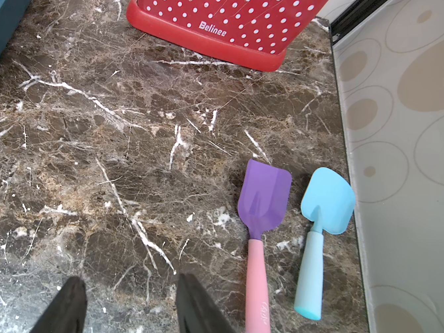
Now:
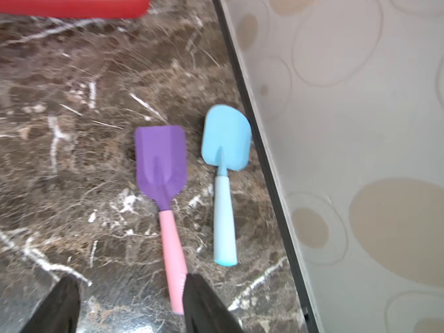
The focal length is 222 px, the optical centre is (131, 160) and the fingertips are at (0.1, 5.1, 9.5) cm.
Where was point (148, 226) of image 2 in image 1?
[235, 247]
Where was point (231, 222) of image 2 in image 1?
[320, 278]
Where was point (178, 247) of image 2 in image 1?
[263, 279]
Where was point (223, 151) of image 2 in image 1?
[321, 211]
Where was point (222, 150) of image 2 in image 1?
[319, 210]
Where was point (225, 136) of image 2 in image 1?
[326, 198]
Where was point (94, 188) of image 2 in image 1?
[197, 194]
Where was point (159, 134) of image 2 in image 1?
[266, 172]
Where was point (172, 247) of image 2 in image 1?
[257, 276]
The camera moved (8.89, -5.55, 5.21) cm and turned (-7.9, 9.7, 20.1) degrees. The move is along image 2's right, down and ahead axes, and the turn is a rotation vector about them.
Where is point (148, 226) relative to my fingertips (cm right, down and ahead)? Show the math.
Match in image 1: (235, 247)
Lens distortion: small
With the camera's turn undone = (235, 247) rotated by (7.9, -9.7, -20.1) degrees = (206, 179)
Shift in x = 206 - 148 = 58 px
Pixels from centre = 206 - 131 = 75 px
Depth = (focal length * move right - pixels from centre * move ahead) / shift = (222 * 8.89 - 75 * 5.21) / 58 = (1973.58 - 390.75) / 58 = 1582.83 / 58 = 27.3 cm
Right of the camera ≈ 2.1 cm
Down from the camera ≈ 7.5 cm
From the fingertips = (right, down, depth) - fingertips = (2.1, 7.5, 27.3) - (0.1, 5.1, 9.5) = (2.0, 2.4, 17.8) cm
Between the fingers? no
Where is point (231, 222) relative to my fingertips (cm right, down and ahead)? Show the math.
Match in image 1: (320, 278)
Lens distortion: small
With the camera's turn undone = (320, 278) rotated by (7.9, -9.7, -20.1) degrees = (276, 177)
Shift in x = 276 - 231 = 45 px
Pixels from centre = 276 - 131 = 145 px
Depth = (focal length * move right - pixels from centre * move ahead) / shift = (222 * 8.89 - 145 * 5.21) / 45 = (1973.58 - 755.45) / 45 = 1218.13 / 45 = 27.1 cm
Right of the camera ≈ 12.3 cm
Down from the camera ≈ 7.1 cm
From the fingertips = (right, down, depth) - fingertips = (12.3, 7.1, 27.1) - (0.1, 5.1, 9.5) = (12.2, 2.0, 17.6) cm
Between the fingers? no
